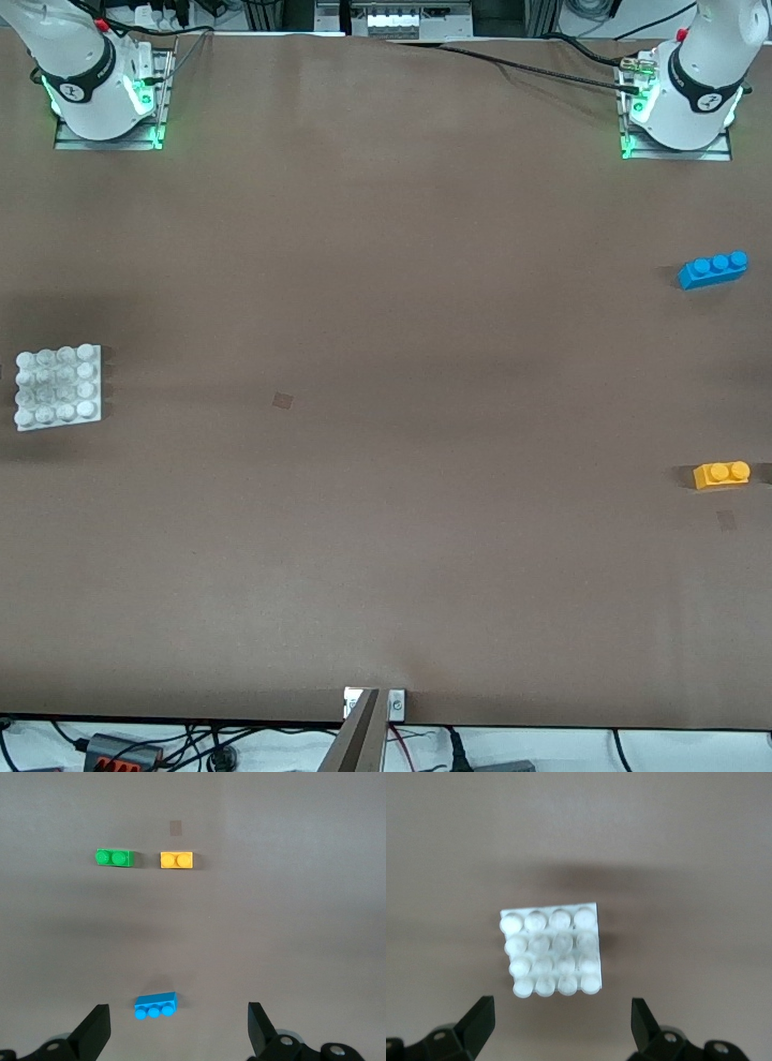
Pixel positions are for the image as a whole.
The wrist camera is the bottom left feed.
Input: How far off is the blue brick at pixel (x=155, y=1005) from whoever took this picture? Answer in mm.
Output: 541
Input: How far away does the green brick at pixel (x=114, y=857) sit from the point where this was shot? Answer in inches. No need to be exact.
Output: 17
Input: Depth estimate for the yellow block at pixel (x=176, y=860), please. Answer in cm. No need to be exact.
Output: 46
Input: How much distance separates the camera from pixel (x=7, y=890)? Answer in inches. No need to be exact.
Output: 20
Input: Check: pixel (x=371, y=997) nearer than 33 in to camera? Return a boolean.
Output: True
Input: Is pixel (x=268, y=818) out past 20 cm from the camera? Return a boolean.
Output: True
